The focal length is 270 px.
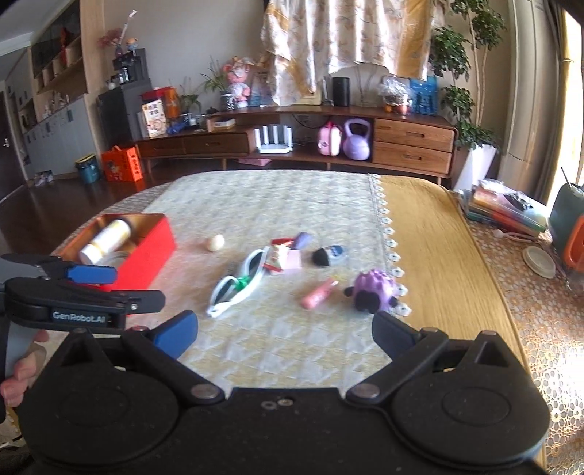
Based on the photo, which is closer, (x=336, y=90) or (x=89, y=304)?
(x=89, y=304)

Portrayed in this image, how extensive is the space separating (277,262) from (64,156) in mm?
3821

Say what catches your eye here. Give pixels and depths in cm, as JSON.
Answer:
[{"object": "sunglasses", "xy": [237, 283], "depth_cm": 34.2}]

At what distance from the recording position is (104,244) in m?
0.40

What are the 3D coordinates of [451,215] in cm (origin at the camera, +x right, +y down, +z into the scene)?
(33.7, -7.1, 48.2)

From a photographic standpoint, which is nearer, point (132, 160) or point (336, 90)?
point (336, 90)

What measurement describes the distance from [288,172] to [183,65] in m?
2.01

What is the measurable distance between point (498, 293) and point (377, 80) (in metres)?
1.77

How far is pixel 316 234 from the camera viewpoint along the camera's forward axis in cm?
45.4

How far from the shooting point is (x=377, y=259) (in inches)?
15.46

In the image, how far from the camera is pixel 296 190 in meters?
0.59

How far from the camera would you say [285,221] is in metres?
0.49

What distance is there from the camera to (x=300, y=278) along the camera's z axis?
37.2 centimetres

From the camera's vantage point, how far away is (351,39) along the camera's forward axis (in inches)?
51.79

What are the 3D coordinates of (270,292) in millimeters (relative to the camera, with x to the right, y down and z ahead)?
(-22, 56, 353)

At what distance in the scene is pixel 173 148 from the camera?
1.99 m

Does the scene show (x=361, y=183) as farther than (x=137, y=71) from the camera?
No

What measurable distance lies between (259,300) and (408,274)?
21.3 cm
